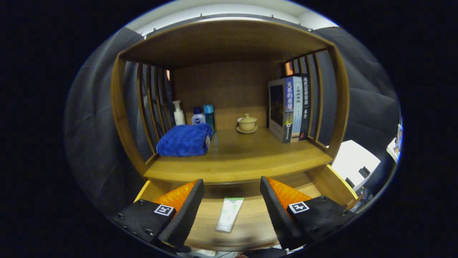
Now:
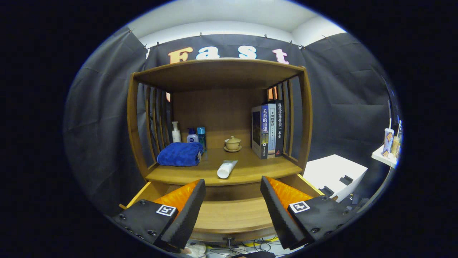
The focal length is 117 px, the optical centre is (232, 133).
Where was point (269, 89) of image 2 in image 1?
[289, 63]
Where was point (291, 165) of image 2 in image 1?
[320, 152]
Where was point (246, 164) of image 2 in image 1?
[265, 151]
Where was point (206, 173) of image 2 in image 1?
[218, 165]
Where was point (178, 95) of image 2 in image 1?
[179, 71]
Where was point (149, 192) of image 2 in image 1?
[150, 191]
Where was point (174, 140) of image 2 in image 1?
[177, 123]
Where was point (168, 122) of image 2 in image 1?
[169, 103]
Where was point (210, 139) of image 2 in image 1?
[220, 119]
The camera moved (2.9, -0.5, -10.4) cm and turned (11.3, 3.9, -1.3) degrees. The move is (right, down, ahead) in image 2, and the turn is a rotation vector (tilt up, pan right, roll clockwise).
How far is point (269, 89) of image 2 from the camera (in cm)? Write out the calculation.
Match in image 1: (289, 63)
Lens distortion: too large to triangulate
Depth by eye ≈ 62.4 cm
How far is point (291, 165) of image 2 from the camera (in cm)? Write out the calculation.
Match in image 1: (320, 152)
Lens distortion: too large to triangulate
Depth by eye ≈ 39.9 cm
